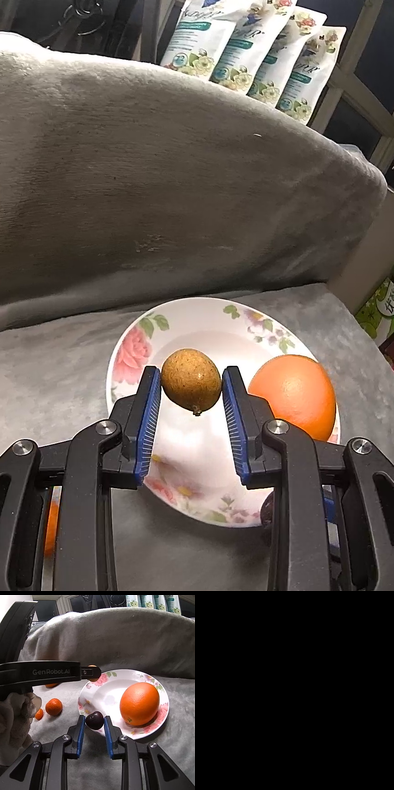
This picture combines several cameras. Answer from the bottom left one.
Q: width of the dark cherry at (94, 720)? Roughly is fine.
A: 2 cm
